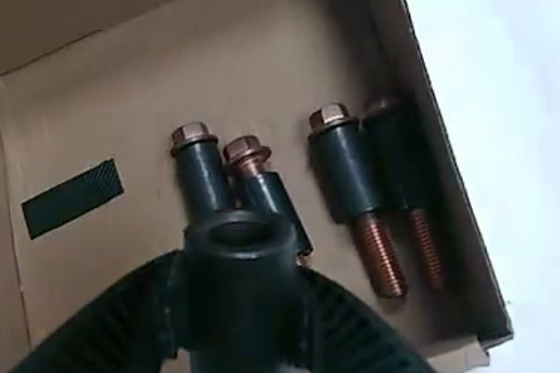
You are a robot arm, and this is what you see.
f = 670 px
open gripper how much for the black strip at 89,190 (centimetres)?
1.6 centimetres.
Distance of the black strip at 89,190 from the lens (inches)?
11.4 inches.
